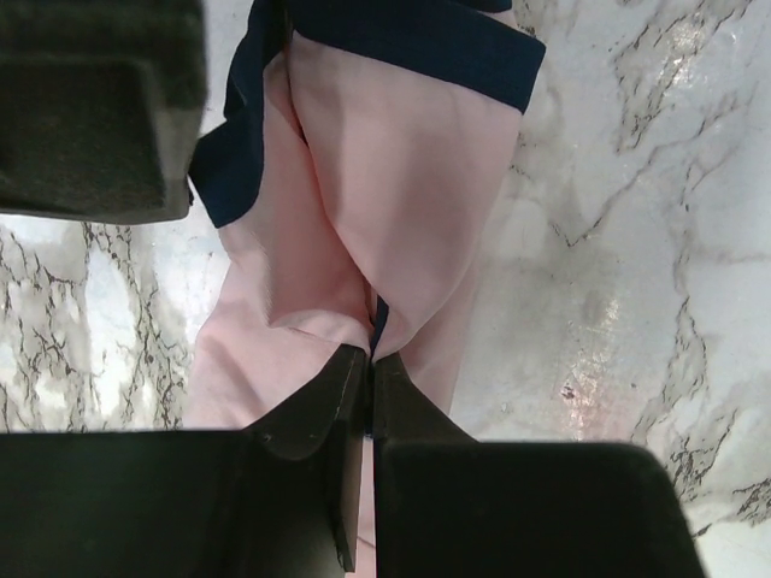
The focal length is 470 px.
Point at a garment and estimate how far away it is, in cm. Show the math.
Location: (349, 175)
Endpoints: (208, 210), (487, 217)
Size in pixels = sqrt((487 - 208)**2 + (217 - 210)**2) = 279 px
Real size ~ 7.2 cm
Distance = focal length * real size / size in pixels = 470 * 7.2 / 279 = 12.1 cm
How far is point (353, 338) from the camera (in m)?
0.137
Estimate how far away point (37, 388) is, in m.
0.216
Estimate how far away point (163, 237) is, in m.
0.184
